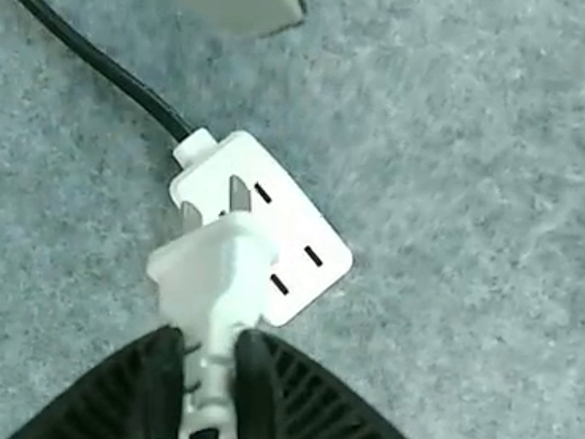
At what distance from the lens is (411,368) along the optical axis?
21.1 centimetres

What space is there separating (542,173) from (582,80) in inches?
1.26

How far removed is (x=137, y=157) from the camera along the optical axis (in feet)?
0.666

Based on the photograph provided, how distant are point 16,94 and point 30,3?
0.083 feet

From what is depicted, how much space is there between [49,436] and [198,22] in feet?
0.464

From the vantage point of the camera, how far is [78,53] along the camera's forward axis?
0.647ft

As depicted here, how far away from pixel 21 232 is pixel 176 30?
2.85 inches

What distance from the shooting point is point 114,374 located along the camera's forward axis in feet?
0.362

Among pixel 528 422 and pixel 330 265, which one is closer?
pixel 330 265

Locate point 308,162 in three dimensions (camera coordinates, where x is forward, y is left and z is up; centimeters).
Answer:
(21.0, -0.5, 1.7)

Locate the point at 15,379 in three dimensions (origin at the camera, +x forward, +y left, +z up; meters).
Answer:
(0.195, 0.077, -0.044)

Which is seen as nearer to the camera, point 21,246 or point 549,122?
point 21,246

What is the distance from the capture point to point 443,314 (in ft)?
0.698

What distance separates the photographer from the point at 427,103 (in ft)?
0.709

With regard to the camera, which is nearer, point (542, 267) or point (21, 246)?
point (21, 246)

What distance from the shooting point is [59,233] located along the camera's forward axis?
0.652 feet

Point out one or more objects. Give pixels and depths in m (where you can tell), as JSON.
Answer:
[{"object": "white socket", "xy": [294, 240], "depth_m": 0.190}, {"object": "white plug", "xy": [210, 276]}, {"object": "grey table", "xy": [500, 26], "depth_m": 0.221}]

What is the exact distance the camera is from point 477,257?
0.707 ft
